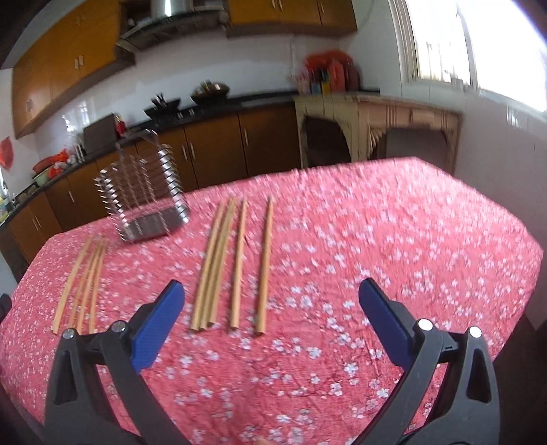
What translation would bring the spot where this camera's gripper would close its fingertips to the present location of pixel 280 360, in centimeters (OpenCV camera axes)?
(0.5, 7.6, 1.8)

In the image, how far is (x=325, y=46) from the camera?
1.51 metres

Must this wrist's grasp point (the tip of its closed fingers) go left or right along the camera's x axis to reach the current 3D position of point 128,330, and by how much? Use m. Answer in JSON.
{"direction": "left", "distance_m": 0.058}

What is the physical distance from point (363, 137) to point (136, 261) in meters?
0.80

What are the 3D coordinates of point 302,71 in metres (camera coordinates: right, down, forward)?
(0.282, -1.457, 1.625)

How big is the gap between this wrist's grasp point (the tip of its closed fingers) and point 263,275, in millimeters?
98

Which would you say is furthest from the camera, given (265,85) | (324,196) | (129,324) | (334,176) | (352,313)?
(265,85)

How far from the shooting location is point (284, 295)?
204 mm

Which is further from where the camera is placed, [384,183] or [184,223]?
[384,183]

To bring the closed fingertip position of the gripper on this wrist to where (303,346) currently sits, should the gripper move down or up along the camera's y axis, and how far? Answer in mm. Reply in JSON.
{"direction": "down", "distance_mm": 67}

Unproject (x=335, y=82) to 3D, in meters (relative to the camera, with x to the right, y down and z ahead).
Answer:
(0.530, -1.179, 1.418)

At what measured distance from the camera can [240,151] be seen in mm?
1395

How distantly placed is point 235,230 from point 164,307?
0.23m

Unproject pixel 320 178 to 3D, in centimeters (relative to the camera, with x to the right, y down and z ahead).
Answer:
(10.2, -9.6, 43.9)

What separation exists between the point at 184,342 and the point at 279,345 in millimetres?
90

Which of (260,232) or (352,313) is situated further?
(260,232)

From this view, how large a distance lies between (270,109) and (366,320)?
141.6 centimetres

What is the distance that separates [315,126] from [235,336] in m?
1.41

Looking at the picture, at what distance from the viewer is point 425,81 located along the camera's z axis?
89.1 centimetres

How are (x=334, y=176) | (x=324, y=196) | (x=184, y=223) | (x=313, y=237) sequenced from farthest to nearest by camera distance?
(x=334, y=176) > (x=324, y=196) > (x=184, y=223) > (x=313, y=237)

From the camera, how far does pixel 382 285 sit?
19.4 centimetres

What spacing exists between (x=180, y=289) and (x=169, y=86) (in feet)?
6.62

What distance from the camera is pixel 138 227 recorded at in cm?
32.3

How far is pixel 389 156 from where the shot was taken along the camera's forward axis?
152.4 cm

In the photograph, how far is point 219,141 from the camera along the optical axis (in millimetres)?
1319

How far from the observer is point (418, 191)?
14.07 inches

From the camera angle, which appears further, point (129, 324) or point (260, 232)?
point (260, 232)
